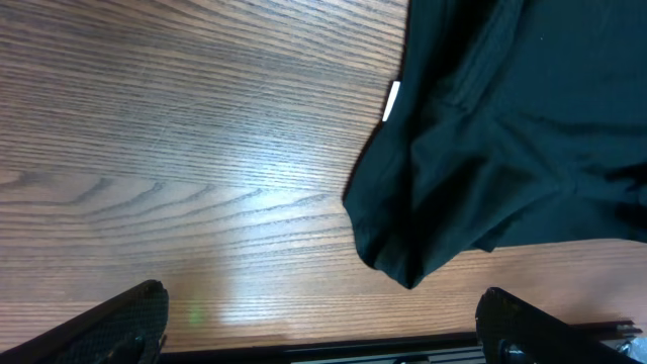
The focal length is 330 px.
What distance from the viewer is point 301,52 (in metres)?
0.180

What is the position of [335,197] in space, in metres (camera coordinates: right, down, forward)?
(0.007, 0.011, 0.246)

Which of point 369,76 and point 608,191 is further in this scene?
point 608,191

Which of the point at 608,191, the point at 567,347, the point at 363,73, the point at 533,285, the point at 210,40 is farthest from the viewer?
the point at 533,285

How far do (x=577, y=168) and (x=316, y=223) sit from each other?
0.229 meters

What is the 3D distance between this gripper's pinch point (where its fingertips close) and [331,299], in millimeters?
239

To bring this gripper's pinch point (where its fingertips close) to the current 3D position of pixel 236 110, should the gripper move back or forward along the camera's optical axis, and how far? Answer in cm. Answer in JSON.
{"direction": "forward", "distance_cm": 9.6}

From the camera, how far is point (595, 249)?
0.369 metres

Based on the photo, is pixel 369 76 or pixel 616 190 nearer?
pixel 369 76

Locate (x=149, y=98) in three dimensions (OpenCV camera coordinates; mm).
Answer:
(-96, -46, 177)

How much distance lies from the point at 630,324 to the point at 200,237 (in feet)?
2.214

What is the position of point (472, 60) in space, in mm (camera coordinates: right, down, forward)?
(89, -75, 198)

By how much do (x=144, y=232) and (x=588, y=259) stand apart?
0.461m

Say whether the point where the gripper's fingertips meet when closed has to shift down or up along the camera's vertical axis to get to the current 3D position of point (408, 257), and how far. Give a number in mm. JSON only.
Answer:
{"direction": "down", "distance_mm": 30}

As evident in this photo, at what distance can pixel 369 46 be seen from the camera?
18.5 cm

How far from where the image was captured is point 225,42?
0.554ft

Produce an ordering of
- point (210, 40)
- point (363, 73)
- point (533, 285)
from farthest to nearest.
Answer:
point (533, 285) → point (363, 73) → point (210, 40)

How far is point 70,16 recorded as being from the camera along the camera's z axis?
0.490 ft

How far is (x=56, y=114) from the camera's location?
0.565 feet

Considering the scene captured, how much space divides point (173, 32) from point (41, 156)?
0.346 feet

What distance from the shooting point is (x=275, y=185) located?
0.228m

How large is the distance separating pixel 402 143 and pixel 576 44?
0.126 m

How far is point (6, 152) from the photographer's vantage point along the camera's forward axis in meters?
0.178

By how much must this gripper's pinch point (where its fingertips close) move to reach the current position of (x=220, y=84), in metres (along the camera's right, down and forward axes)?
(-0.057, -0.088, 0.085)

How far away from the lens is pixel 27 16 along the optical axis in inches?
5.77

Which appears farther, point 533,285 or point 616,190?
point 533,285

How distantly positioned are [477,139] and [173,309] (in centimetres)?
28.5
